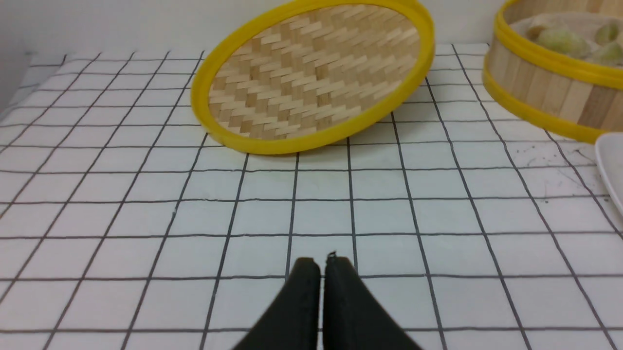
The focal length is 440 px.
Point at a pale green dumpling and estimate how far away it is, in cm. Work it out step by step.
Pixel: (557, 39)
Opposite edges: (540, 33), (590, 50)
Apparent size = sqrt((590 - 540)**2 + (50 - 33)**2) = 53 px
Physical size ~ 5.5 cm
Distance from the camera = focal length * physical size / apparent size = 440 * 5.5 / 53 = 45.7 cm
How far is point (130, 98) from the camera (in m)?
0.503
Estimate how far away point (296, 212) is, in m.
0.349
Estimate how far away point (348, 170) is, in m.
0.389
